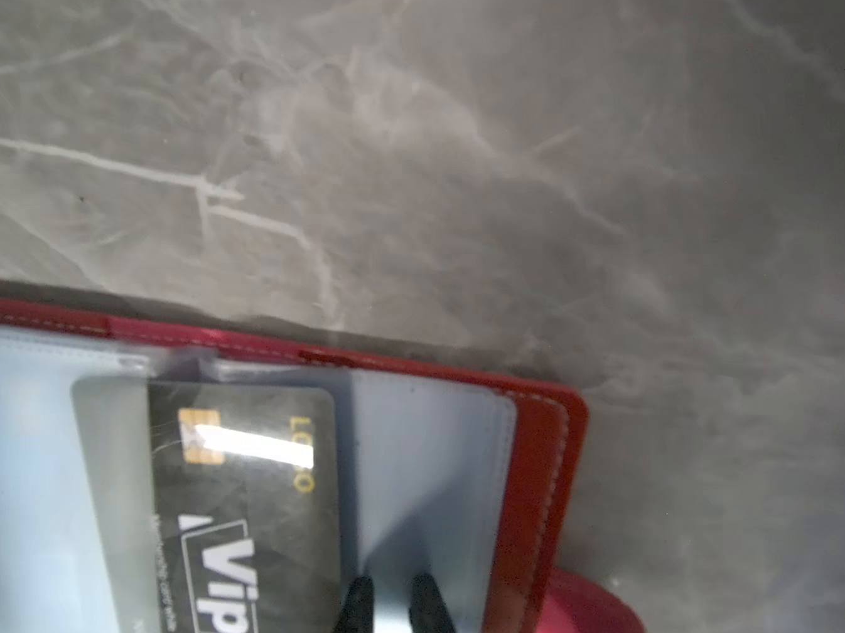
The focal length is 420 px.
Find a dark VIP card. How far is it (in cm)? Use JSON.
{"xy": [242, 441], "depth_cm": 8.8}
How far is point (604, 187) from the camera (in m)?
0.076
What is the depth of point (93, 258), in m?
0.090
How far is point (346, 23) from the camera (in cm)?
7.4
